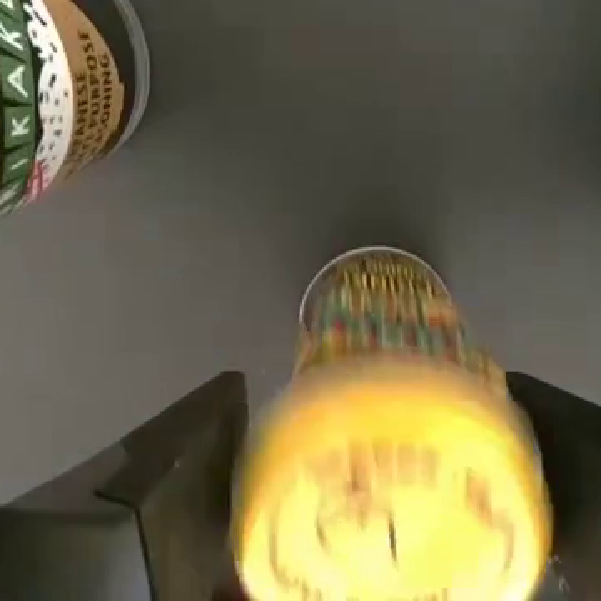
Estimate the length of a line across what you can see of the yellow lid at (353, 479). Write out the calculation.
Physical size ~ 4.2 cm
Endpoints: (241, 479), (541, 479)
Size in the image = 541 - 241 = 300 px
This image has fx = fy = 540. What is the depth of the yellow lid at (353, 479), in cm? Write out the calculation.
Depth = focal length * physical size / size in the image = 540 * 4.2 / 300 = 7.6 cm
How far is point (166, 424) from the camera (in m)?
0.079
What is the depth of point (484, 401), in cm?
7.7
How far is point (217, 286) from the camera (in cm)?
18.2
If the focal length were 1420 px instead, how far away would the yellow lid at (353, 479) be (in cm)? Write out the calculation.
Depth = focal length * physical size / size in the image = 1420 * 4.2 / 300 = 19.9 cm
